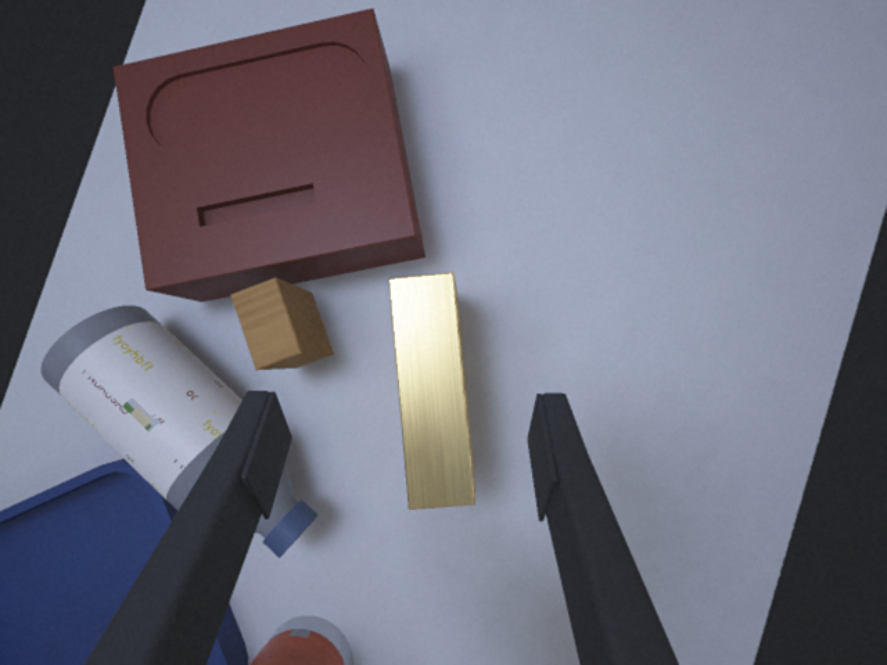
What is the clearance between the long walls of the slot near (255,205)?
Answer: ~0.4 inches.
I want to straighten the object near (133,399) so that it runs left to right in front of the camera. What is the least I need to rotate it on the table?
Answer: ~41°.
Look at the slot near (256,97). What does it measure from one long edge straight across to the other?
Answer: ~1.8 inches.
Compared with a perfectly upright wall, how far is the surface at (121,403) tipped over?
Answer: ~87°.
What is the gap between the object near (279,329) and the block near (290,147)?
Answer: ~0.3 inches.
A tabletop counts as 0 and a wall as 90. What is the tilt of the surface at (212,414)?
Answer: ~53°.
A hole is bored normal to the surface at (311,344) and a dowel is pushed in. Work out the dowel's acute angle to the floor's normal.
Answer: ~90°.
